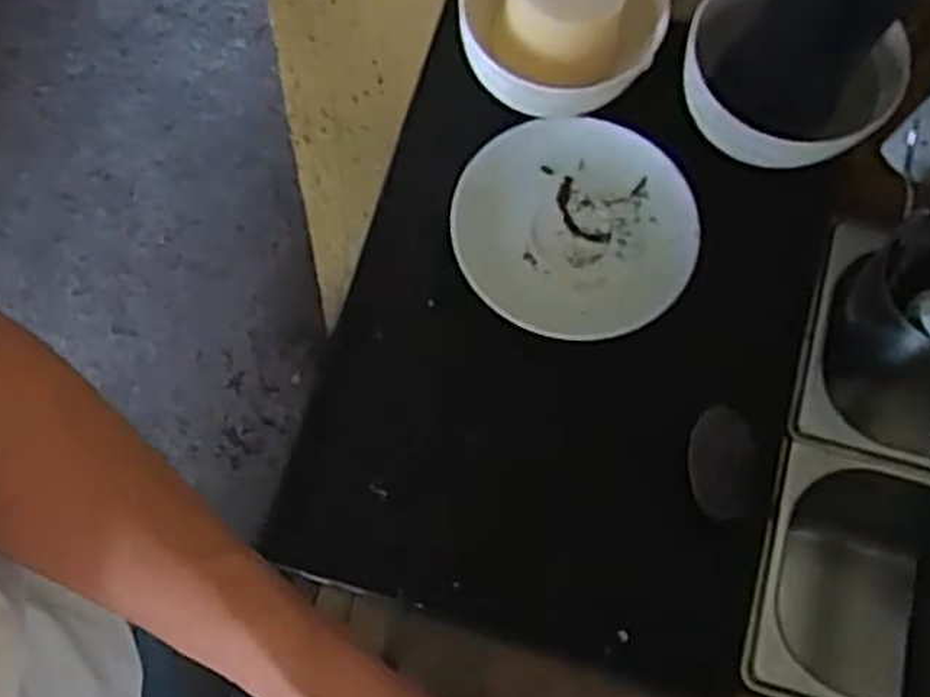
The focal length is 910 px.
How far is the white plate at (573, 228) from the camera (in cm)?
58.2
